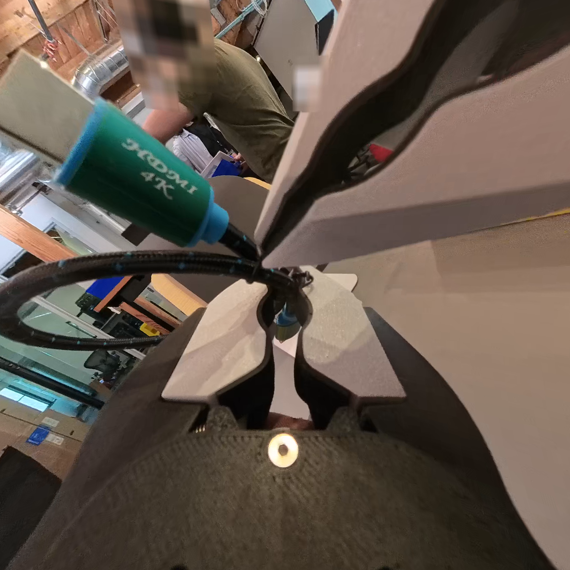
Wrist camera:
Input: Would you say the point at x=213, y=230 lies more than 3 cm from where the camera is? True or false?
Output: True
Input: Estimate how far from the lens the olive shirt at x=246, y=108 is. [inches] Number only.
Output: 37.5
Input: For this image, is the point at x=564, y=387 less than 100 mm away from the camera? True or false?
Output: False
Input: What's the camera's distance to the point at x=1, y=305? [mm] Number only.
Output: 61
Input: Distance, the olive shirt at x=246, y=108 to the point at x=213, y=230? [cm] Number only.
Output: 113.4
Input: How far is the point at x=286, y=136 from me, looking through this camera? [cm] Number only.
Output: 103.3
